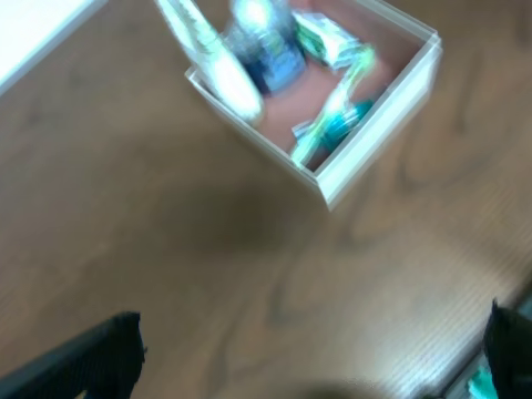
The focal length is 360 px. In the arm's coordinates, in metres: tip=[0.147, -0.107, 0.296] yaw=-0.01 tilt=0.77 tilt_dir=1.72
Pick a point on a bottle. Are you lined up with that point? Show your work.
Bottle: at (223, 73)
Spot straight below the gripper: (349, 318)
Error right in the image ≈ -0.105 m
Error up in the image ≈ 0.216 m
Image right, in the arm's axes = (cos(yaw), sin(yaw)) = (cos(-0.01), sin(-0.01)) = (1.000, -0.010)
Image up, in the arm's axes = (-sin(yaw), cos(yaw)) = (0.010, 1.000)
Move = error right * image right + error up * image up = -0.105 * (1.000, -0.010) + 0.216 * (0.010, 1.000) = (-0.103, 0.217) m
Goal = tip + move = (0.147, -0.107) + (-0.103, 0.217) = (0.044, 0.110) m
Distance to move = sqrt((-0.103)^2 + 0.217^2) = 0.240 m
Lined up (within 0.02 m)? 0.240 >= 0.02, so no
